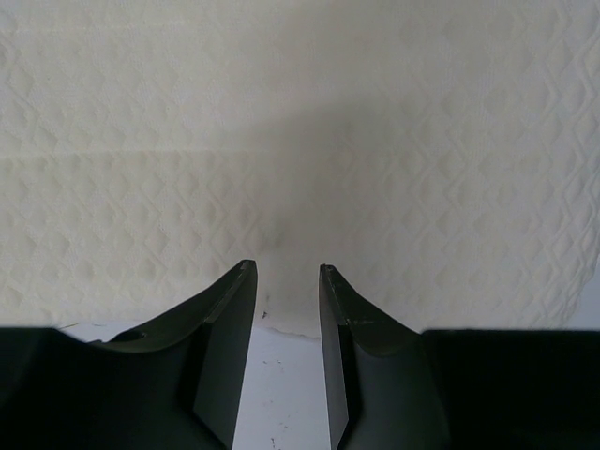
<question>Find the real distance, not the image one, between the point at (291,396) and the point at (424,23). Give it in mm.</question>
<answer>292 mm</answer>
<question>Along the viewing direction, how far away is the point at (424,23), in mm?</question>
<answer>141 mm</answer>
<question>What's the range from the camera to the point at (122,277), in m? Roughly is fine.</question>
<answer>0.18 m</answer>
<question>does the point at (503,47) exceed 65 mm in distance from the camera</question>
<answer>yes</answer>
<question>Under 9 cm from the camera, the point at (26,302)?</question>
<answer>no</answer>
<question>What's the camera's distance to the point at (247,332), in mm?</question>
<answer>135 mm</answer>
